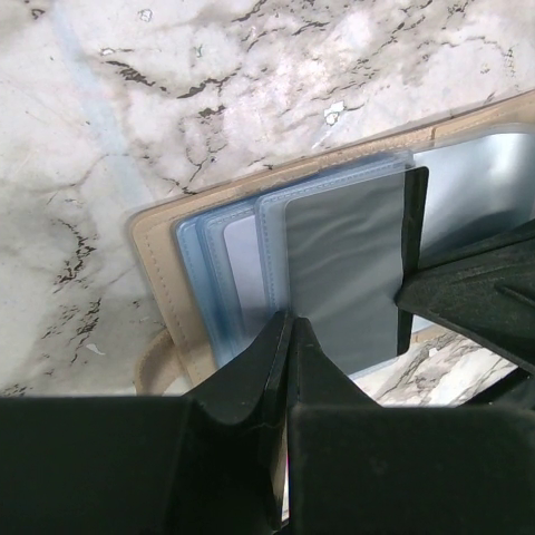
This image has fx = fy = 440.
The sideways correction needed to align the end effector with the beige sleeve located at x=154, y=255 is 37 millimetres to the left.
